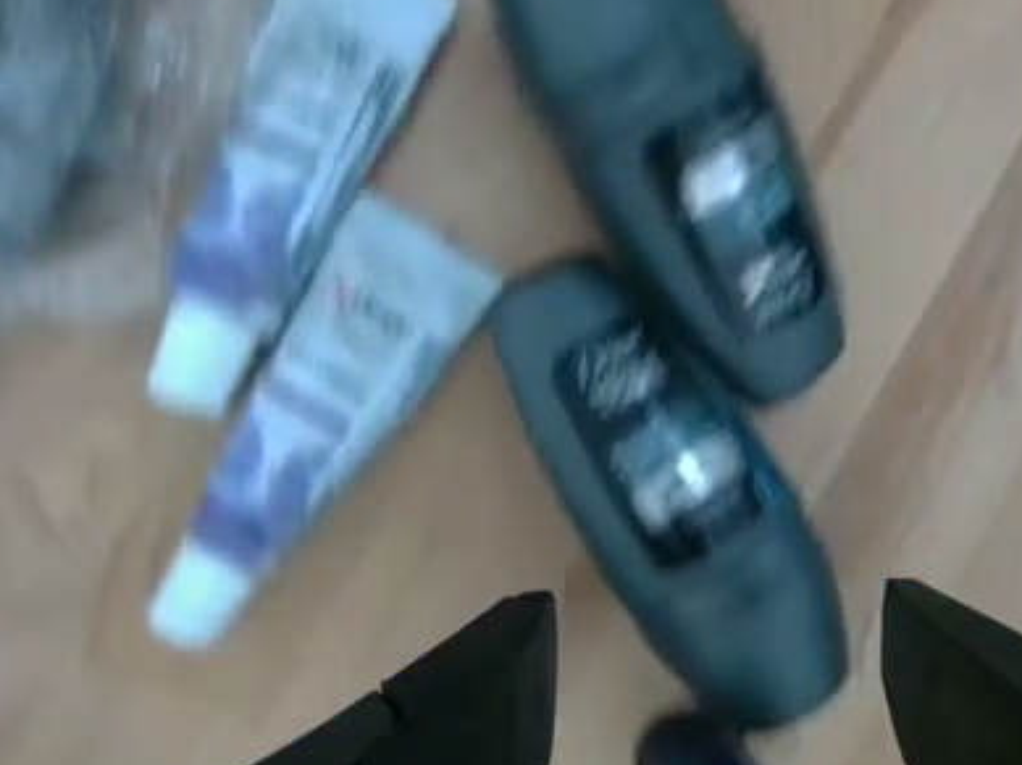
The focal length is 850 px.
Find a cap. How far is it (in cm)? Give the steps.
Pixel: (203, 592)
Edge pixels: (160, 584), (235, 622)
Size in the image = sqrt((235 - 160)^2 + (622 - 584)^2) = 84 px
Real size ≈ 1.6 cm
Distance = focal length * real size / size in the image = 850 * 1.6 / 84 = 16.2 cm
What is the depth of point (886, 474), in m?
0.220
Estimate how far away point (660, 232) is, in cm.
16.6
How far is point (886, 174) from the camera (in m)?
0.208
